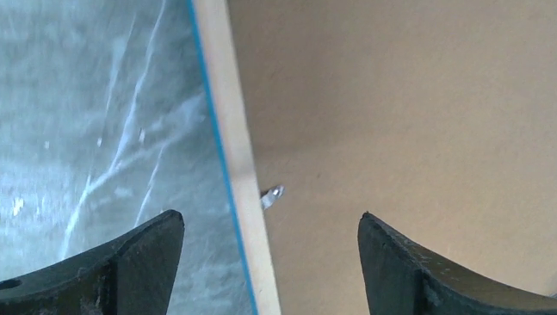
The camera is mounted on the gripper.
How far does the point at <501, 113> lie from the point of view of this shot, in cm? Looks like 26.2 cm.
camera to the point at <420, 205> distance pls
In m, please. Its depth is about 0.257 m.
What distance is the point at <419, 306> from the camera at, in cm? The point at <419, 306> sits about 8.0 cm away.
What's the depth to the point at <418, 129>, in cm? Estimated at 23.8 cm.
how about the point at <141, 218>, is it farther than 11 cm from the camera Yep
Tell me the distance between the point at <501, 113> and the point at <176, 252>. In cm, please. Straight line: 24.1 cm.
